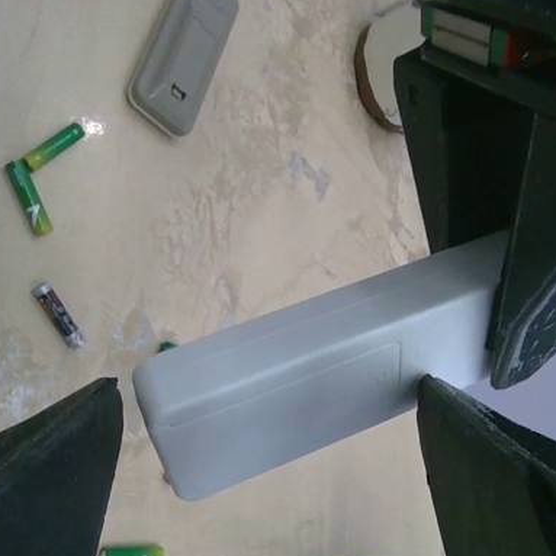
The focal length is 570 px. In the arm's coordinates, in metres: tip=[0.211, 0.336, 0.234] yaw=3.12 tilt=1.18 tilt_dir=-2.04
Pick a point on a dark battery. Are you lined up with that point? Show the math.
Dark battery: pixel (45, 295)
Where the gripper would land if lowered straight down: (268, 388)
Gap right in the picture ≈ 0.035 m, after correcting for the viewing angle (in raw pixels, the point is left of the landing spot)
Gap up in the picture ≈ 0.050 m
Picture right, in the arm's axes = (cos(yaw), sin(yaw)) = (cos(3.12), sin(3.12)) = (-1.000, 0.022)
Picture up, in the arm's axes = (-sin(yaw), cos(yaw)) = (-0.022, -1.000)
Move = gap right · picture right + gap up · picture up = 0.035 · (-1.000, 0.022) + 0.050 · (-0.022, -1.000) = (-0.036, -0.049) m
New position = tip + move = (0.211, 0.336) + (-0.036, -0.049) = (0.175, 0.287) m
Length of the move = √((-0.036)² + (-0.049)²) = 0.061 m
Lined up (within 0.02 m)? 0.061 ≥ 0.02, so no
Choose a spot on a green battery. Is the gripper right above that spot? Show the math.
Green battery: pixel (35, 158)
Where the gripper would land if lowered straight down: (268, 388)
Gap right in the picture ≈ 0.023 m, after correcting for the viewing angle (in raw pixels, the point is left of the landing spot)
Gap up in the picture ≈ 0.127 m
Picture right, in the arm's axes = (cos(yaw), sin(yaw)) = (cos(3.12), sin(3.12)) = (-1.000, 0.022)
Picture up, in the arm's axes = (-sin(yaw), cos(yaw)) = (-0.022, -1.000)
Move = gap right · picture right + gap up · picture up = 0.023 · (-1.000, 0.022) + 0.127 · (-0.022, -1.000) = (-0.026, -0.126) m
New position = tip + move = (0.211, 0.336) + (-0.026, -0.126) = (0.185, 0.210) m
Length of the move = √((-0.026)² + (-0.126)²) = 0.129 m
Lined up (within 0.02 m)? 0.129 ≥ 0.02, so no
